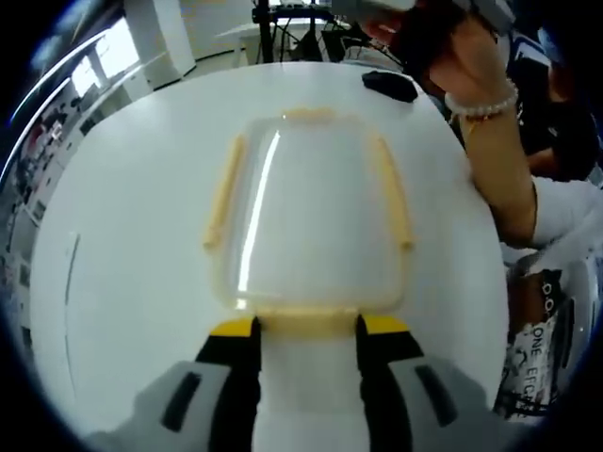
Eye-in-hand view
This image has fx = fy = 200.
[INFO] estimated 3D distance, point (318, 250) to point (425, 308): 4 inches
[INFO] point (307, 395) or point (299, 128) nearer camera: point (307, 395)
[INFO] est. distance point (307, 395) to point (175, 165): 10 inches
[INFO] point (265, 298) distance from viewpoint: 5 inches
